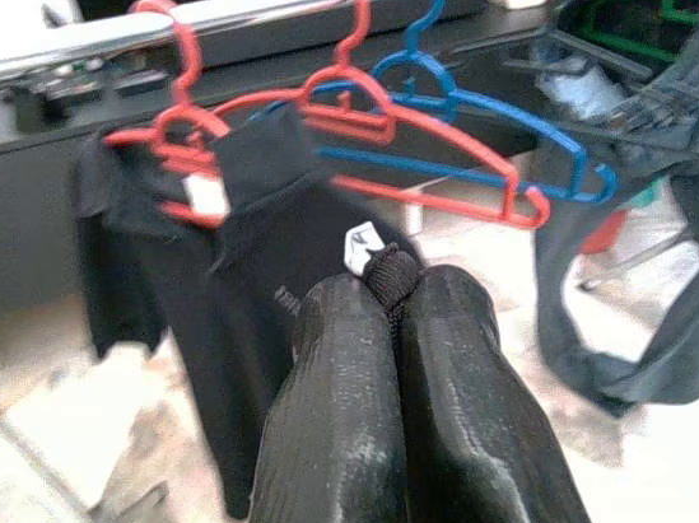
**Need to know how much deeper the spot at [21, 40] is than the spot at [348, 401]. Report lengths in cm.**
~27.2 cm

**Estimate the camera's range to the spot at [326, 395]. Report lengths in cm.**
~6.2 cm

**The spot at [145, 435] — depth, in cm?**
~107.0 cm

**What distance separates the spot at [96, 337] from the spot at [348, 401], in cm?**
~59.3 cm

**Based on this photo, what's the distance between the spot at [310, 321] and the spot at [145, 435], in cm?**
~112.8 cm

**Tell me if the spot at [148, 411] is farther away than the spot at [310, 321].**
Yes

